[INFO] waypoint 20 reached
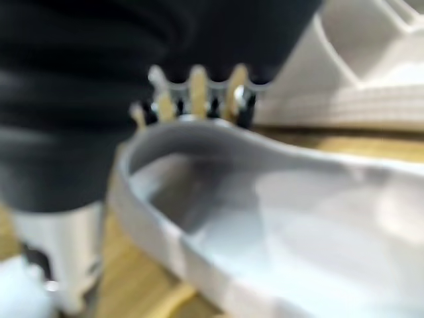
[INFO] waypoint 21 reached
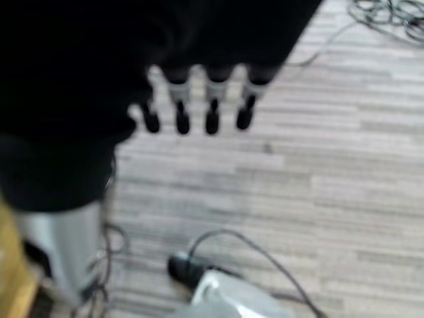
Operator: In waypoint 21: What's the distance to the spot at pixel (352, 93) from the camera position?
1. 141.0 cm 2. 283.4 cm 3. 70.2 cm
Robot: 3.
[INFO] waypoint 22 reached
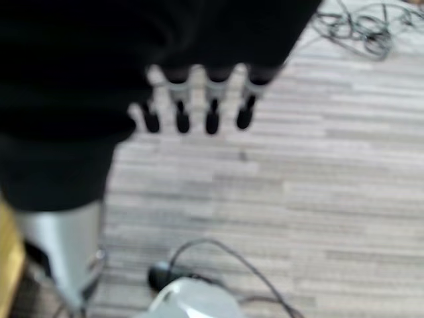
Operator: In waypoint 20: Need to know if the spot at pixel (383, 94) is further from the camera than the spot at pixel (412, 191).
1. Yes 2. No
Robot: 1.
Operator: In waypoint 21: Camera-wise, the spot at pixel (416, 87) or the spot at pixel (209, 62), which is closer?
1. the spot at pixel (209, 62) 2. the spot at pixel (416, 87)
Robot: 1.
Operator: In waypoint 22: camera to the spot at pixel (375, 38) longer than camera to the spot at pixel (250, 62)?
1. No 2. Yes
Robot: 2.
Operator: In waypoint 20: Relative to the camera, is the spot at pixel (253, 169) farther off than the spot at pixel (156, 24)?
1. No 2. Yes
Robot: 2.
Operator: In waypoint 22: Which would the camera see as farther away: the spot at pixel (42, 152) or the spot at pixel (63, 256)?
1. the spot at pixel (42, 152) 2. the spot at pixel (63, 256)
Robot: 2.
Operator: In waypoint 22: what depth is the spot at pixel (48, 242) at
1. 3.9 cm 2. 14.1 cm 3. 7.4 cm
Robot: 2.
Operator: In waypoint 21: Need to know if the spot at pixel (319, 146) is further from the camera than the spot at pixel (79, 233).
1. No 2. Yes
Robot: 2.
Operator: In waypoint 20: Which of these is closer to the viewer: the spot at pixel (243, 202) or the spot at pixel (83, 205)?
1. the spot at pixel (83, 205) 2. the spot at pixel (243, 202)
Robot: 1.
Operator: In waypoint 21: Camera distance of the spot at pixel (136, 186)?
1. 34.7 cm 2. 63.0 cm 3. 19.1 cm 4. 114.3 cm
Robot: 2.
